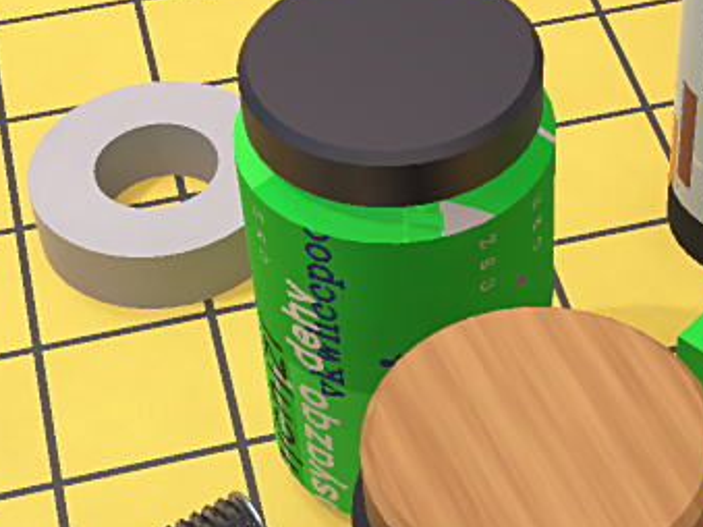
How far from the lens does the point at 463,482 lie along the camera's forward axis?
1.028 feet

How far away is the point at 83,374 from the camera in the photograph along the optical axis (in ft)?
1.611

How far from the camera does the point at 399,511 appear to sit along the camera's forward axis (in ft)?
1.018

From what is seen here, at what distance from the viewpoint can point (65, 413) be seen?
1.584 feet

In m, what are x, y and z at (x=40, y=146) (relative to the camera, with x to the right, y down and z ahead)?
(-0.081, -0.031, 0.521)

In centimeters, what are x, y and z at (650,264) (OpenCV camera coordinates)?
(7.7, 0.0, 50.5)

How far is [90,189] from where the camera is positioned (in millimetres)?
509

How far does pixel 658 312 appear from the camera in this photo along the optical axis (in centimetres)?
49.3

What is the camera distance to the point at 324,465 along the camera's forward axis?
0.440 metres

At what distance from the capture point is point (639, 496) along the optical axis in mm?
309

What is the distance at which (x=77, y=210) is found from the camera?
0.504m

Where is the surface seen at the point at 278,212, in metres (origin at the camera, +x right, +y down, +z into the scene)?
(-0.014, -0.010, 0.387)
